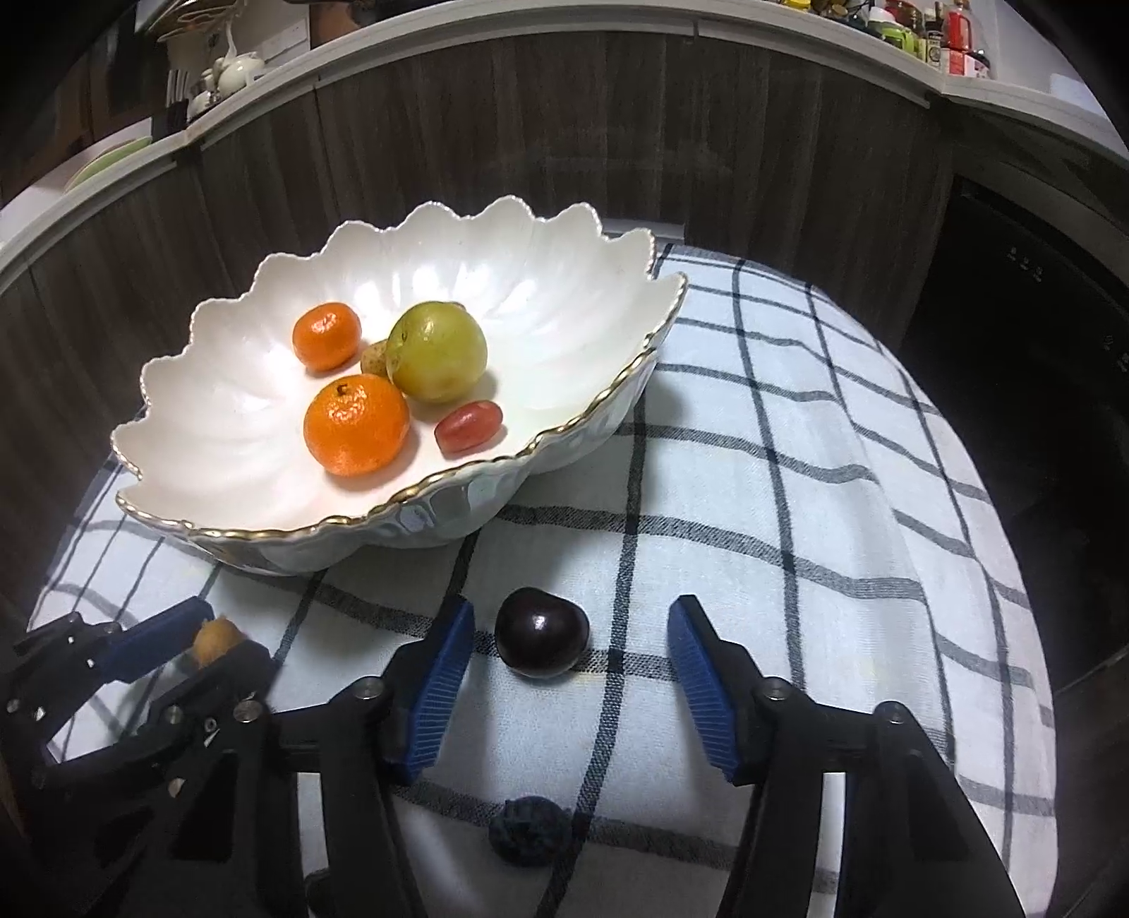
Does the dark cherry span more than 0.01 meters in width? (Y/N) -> Y
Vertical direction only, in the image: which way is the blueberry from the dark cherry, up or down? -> down
